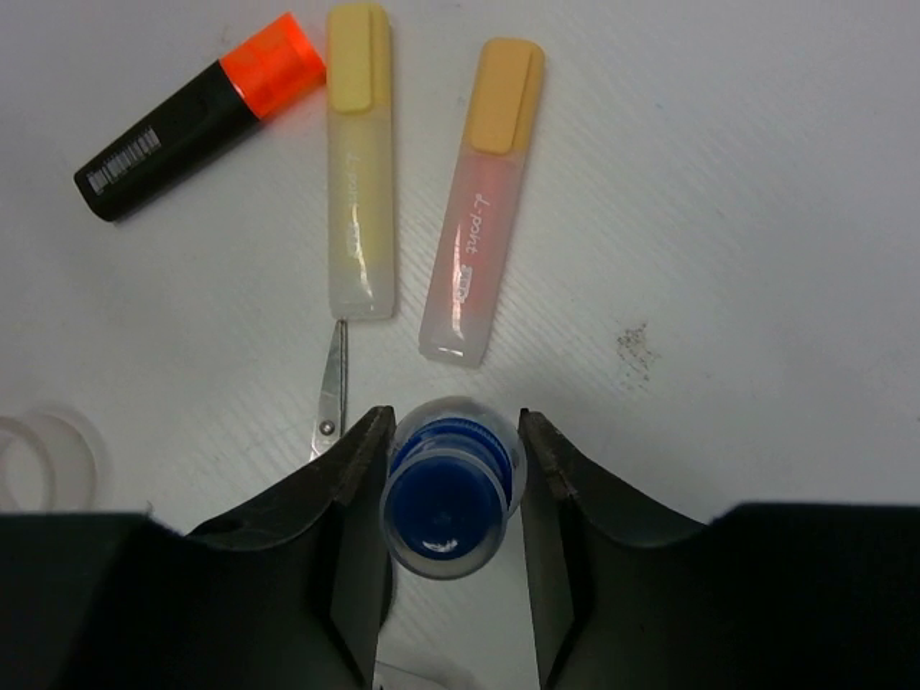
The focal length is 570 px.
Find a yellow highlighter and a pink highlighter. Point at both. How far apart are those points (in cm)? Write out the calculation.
Yellow highlighter: at (360, 63), depth ≈ 20.0 cm
Pink highlighter: at (462, 302), depth ≈ 20.2 cm
Gap in the image plane ≈ 9.2 cm
Depth gap = 20.2 - 20.0 = 0.2 cm
Distance = √(gap in the image plane² + depth gap²) = √(9.2² + 0.2²) = 9.2 cm
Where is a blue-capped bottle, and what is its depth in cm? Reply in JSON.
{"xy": [457, 463], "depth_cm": 10.1}
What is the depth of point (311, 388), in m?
0.210
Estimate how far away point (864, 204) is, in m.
0.195
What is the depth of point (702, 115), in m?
0.203
